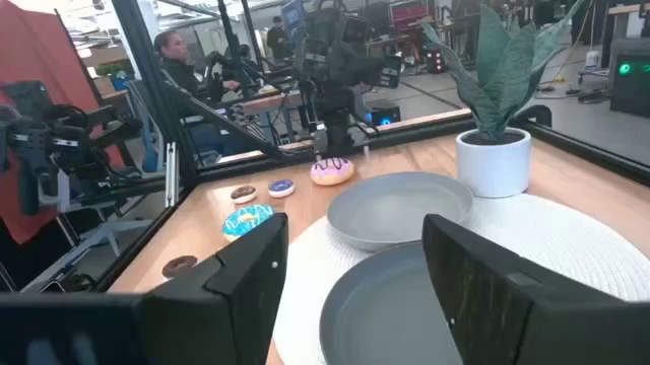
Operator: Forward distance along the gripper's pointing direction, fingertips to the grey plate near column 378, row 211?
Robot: It's 341 millimetres.
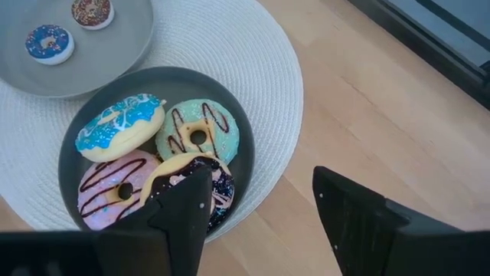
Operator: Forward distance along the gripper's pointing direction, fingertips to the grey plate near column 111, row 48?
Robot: It's 230 millimetres.
